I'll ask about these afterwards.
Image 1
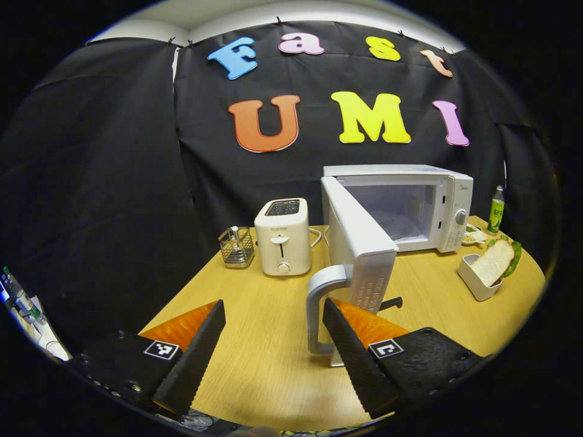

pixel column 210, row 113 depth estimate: 0.671 metres
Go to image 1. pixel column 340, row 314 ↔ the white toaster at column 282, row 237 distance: 0.290 metres
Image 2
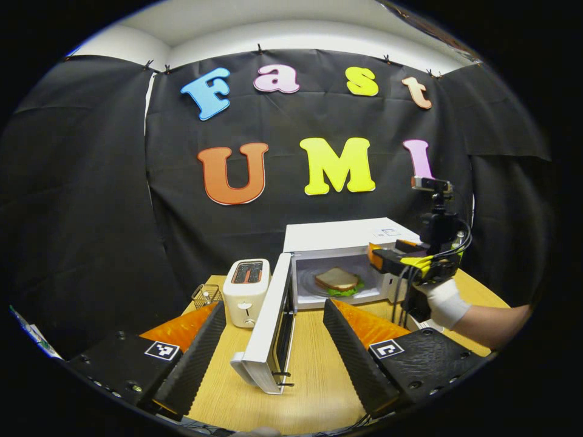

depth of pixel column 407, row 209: 0.819 metres
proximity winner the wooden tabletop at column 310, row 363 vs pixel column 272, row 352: pixel column 272, row 352
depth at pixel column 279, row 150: 0.764 metres
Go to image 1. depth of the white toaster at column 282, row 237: 0.396 metres
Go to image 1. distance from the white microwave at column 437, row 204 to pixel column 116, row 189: 0.992 metres
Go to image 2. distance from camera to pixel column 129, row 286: 0.527 metres
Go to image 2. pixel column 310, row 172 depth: 0.789 metres
